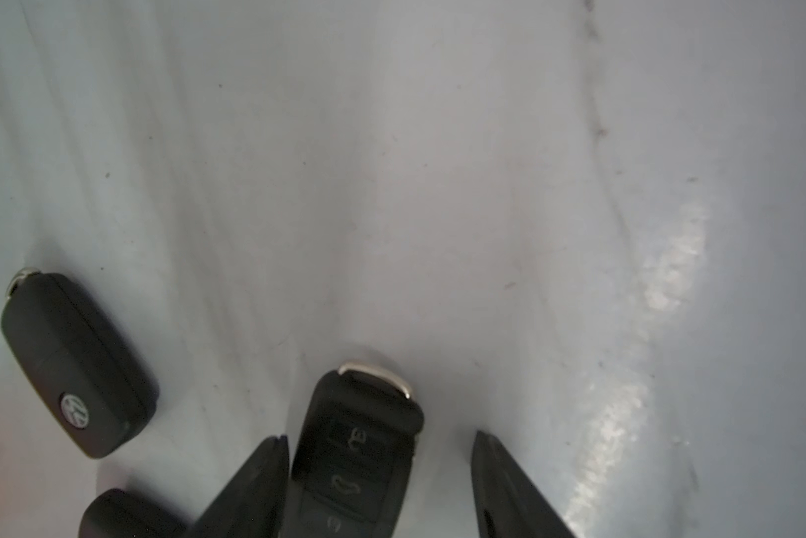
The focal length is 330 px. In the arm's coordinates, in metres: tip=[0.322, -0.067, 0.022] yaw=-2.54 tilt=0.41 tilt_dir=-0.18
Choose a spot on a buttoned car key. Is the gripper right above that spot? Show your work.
Buttoned car key: at (351, 468)
Spot straight below the gripper: (382, 453)
Error right in the image ≈ -0.007 m
Error up in the image ≈ -0.001 m
Image right, in the arm's axes = (cos(yaw), sin(yaw)) = (cos(-2.54), sin(-2.54)) = (-0.824, -0.566)
Image up, in the arm's axes = (-sin(yaw), cos(yaw)) = (0.566, -0.824)
Move = error right × image right + error up × image up = -0.007 × (-0.824, -0.566) + (-0.001) × (0.566, -0.824) = (0.005, 0.005) m
New position = tip + move = (0.322, -0.067) + (0.005, 0.005) = (0.327, -0.062) m
Distance to move = √(0.005² + 0.005²) = 0.007 m
Lined up (within 0.02 m)? 0.007 < 0.02, so yes
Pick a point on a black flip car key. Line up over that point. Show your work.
Black flip car key: at (87, 377)
Spot straight below the gripper: (382, 453)
Error right in the image ≈ -0.104 m
Error up in the image ≈ 0.009 m
Image right, in the arm's axes = (cos(yaw), sin(yaw)) = (cos(-2.54), sin(-2.54)) = (-0.824, -0.566)
Image up, in the arm's axes = (-sin(yaw), cos(yaw)) = (0.566, -0.824)
Move = error right × image right + error up × image up = -0.104 × (-0.824, -0.566) + 0.009 × (0.566, -0.824) = (0.091, 0.051) m
New position = tip + move = (0.322, -0.067) + (0.091, 0.051) = (0.413, -0.016) m
Distance to move = √(0.091² + 0.051²) = 0.104 m
Lined up already (within 0.02 m)? 0.104 ≥ 0.02, so no
